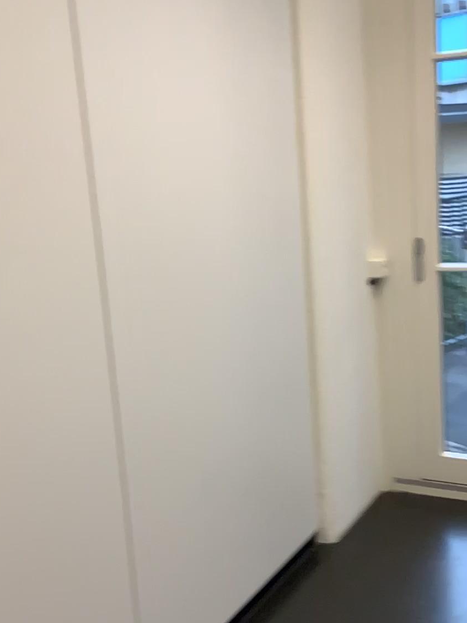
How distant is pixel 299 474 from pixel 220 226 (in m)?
1.02

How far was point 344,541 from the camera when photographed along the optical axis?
3260mm

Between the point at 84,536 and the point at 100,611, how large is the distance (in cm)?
22

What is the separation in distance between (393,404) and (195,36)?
5.84 feet

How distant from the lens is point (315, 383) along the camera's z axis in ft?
10.3

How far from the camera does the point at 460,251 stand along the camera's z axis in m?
3.52

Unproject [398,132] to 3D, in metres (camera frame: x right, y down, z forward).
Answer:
(0.64, -0.69, 3.41)

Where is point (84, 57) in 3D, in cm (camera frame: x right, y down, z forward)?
(-34, -57, 203)

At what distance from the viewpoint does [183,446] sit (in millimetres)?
2446

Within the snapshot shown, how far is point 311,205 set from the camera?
9.97ft

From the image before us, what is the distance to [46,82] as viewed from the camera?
1919 mm

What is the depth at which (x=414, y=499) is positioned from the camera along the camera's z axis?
140 inches

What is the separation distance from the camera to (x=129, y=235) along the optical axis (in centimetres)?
219

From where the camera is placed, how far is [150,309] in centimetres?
227

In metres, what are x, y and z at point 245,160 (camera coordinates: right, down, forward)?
(0.04, -0.46, 2.69)

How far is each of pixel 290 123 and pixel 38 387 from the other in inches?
56.5
